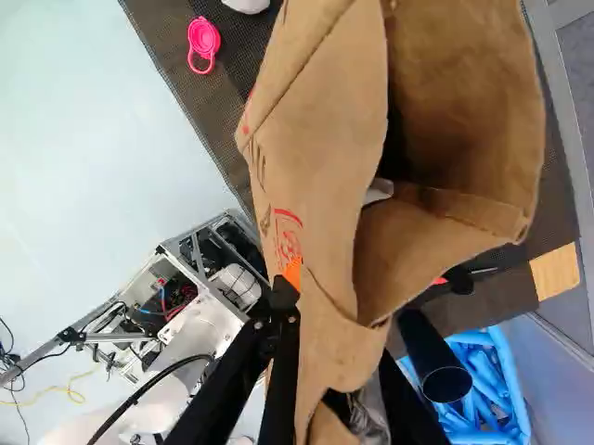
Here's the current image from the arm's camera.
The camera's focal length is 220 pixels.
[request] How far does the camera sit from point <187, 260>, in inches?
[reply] 26 inches
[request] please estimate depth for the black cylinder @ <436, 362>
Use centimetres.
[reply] 39 centimetres
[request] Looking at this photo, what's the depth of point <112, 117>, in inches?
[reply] 41 inches
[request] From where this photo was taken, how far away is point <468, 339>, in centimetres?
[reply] 109 centimetres
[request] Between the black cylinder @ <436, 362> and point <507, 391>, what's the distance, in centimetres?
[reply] 134 centimetres
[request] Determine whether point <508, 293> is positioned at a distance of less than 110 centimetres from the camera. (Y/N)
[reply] Y
